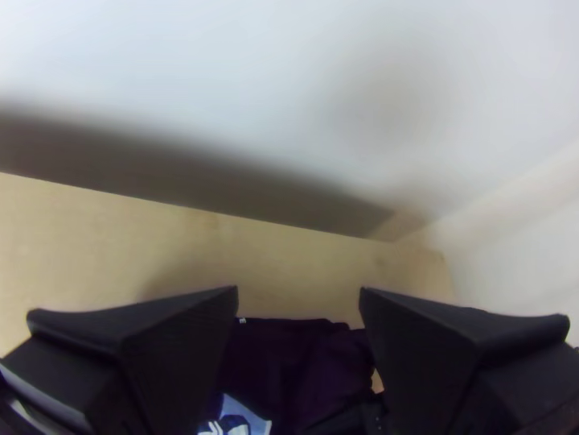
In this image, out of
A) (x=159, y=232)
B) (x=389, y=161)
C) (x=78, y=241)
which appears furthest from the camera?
(x=389, y=161)

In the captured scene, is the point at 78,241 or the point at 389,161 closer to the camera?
the point at 78,241

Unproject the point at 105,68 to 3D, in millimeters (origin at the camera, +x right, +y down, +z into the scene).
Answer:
(-262, -211, 288)

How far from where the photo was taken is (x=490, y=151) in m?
0.557

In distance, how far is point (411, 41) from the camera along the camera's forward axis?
1.009ft

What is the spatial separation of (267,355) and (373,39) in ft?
1.350

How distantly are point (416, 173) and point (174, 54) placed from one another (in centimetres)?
58.9

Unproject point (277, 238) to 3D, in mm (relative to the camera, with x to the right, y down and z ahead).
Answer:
(-16, 27, 353)

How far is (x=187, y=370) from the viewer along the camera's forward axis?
0.211ft

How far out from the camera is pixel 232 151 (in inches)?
19.81

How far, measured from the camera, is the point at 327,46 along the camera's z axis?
320mm

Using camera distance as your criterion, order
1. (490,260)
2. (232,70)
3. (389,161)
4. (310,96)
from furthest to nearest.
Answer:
1. (490,260)
2. (389,161)
3. (310,96)
4. (232,70)

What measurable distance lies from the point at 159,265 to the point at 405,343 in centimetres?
24.5

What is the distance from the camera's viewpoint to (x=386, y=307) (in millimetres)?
81

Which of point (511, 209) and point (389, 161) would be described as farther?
point (511, 209)

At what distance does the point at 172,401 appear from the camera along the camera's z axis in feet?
0.180

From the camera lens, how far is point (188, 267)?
269mm

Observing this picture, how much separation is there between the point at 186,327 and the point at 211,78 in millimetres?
374

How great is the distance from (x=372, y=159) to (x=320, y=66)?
0.273 m

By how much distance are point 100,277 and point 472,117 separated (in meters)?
0.650

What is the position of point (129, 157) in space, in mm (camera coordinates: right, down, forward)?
(-311, -117, 465)

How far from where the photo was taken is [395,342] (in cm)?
7.4

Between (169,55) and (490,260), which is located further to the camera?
(490,260)
